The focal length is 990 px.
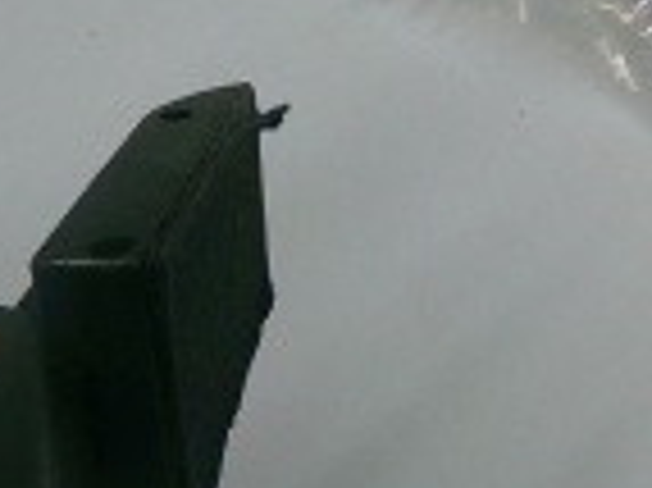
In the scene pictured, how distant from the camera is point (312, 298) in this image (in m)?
0.193

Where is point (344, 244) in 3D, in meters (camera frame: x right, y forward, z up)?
(0.004, 0.199, 0.000)

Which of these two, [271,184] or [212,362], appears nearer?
[212,362]

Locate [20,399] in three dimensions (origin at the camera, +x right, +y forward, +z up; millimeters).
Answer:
(-21, 73, -11)

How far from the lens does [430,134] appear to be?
211mm

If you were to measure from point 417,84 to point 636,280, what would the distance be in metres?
0.064

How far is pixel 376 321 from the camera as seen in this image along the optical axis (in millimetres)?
192

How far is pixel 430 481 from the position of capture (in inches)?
6.99

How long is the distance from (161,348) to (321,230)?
12.0cm

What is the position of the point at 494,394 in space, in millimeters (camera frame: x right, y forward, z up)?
(32, 186, -28)

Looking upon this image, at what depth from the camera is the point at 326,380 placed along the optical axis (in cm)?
18.6

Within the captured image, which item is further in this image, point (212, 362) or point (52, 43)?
point (52, 43)

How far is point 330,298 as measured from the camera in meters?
0.193

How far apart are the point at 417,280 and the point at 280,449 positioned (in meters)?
0.042

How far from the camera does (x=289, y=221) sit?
201 millimetres

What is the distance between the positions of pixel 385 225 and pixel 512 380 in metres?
0.040

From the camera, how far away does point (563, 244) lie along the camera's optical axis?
200 millimetres

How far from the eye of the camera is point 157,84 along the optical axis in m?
0.215

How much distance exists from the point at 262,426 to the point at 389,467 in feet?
0.079
